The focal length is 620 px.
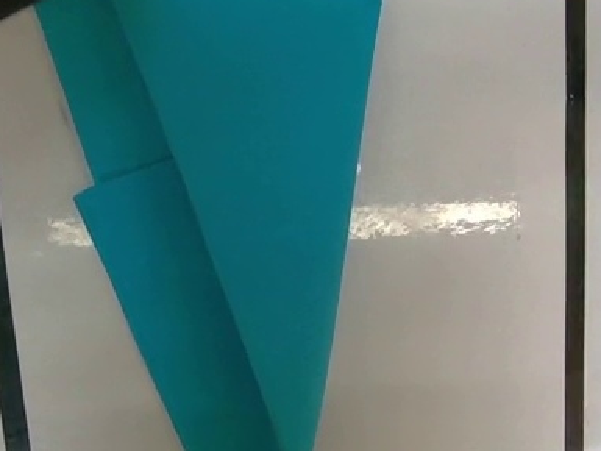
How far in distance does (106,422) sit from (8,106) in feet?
0.17

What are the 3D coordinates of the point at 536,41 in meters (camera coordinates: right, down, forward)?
(0.040, -0.031, 0.109)

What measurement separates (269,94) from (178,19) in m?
0.01

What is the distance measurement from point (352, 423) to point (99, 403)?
4.4 cm

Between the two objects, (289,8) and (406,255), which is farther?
(406,255)

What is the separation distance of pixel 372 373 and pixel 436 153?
0.131 ft

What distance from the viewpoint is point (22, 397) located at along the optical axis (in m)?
0.10

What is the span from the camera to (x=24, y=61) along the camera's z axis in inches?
3.78

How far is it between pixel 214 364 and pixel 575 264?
67 mm

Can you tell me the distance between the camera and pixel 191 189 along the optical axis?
0.290 ft

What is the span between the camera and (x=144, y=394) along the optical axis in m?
0.10

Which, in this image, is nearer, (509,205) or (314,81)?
(314,81)

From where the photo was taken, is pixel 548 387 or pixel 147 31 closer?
pixel 147 31

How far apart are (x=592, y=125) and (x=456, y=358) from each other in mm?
48

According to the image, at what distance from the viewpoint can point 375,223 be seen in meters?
0.11

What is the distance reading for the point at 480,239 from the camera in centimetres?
11.0

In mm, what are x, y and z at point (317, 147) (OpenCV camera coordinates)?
(2, -11, 88)

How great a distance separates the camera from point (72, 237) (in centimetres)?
9.8

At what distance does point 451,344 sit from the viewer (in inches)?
4.32

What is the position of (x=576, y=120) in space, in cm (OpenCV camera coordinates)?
(4.9, -1.8, 11.1)

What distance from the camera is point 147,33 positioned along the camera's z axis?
0.09m
